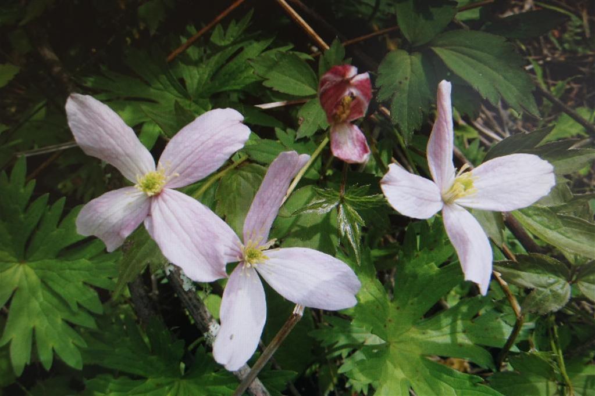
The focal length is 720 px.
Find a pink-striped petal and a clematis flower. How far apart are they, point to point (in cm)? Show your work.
Pink-striped petal: pixel (442, 140), depth ≈ 19.9 cm
Clematis flower: pixel (275, 269), depth ≈ 19.8 cm
Offset across the image ≈ 5.8 cm
Depth offset = 19.9 − 19.8 = 0.1 cm
Straight-line distance = √(offset across the image² + depth offset²) = √(5.8² + 0.1²) = 5.8 cm
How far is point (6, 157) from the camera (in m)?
0.26
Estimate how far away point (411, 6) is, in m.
0.24
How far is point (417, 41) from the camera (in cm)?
24.1
